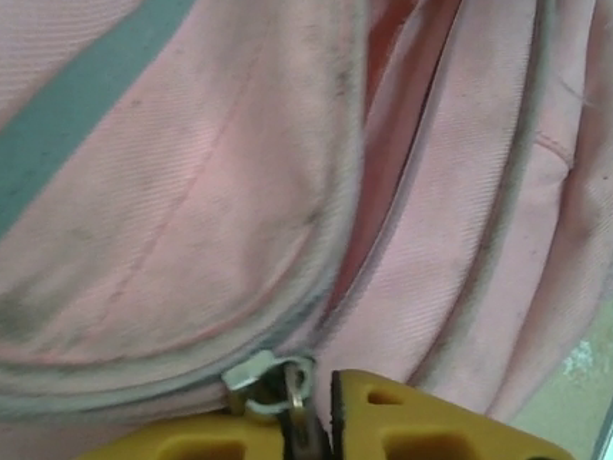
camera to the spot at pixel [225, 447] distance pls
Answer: 73mm.
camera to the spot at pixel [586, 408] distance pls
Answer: 221mm.
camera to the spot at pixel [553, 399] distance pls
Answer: 219mm.
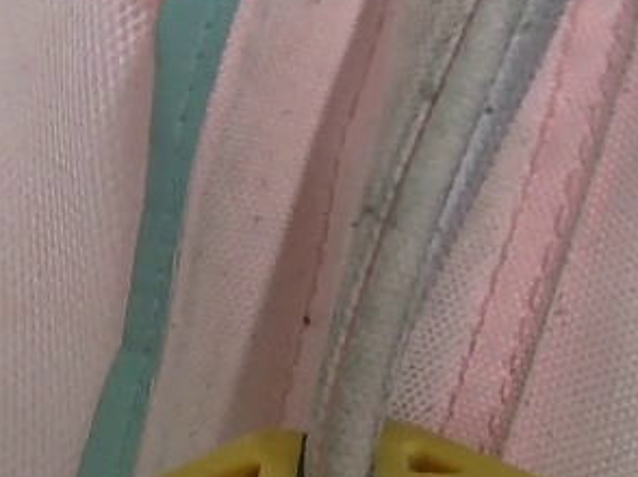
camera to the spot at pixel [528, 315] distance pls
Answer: 98mm.
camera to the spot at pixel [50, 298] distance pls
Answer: 136mm.
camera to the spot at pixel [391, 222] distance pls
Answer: 83mm.
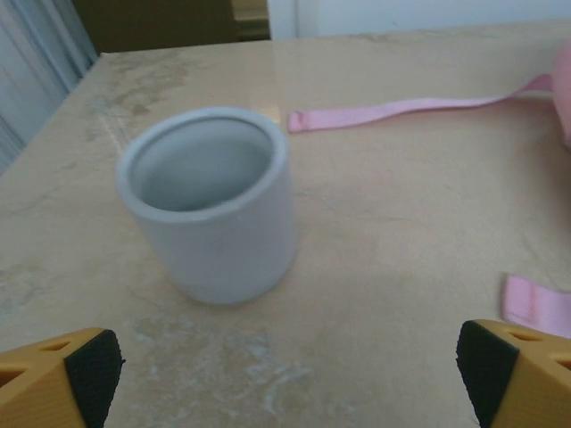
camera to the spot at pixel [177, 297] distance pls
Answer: 188mm.
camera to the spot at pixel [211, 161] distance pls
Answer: 179mm.
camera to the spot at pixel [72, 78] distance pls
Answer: 408mm.
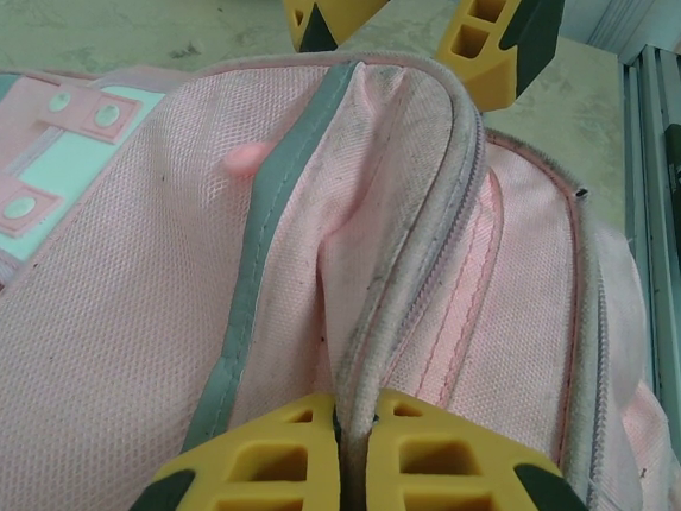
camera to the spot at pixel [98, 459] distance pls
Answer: 123mm.
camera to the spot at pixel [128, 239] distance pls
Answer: 157mm.
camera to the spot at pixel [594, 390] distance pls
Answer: 102mm.
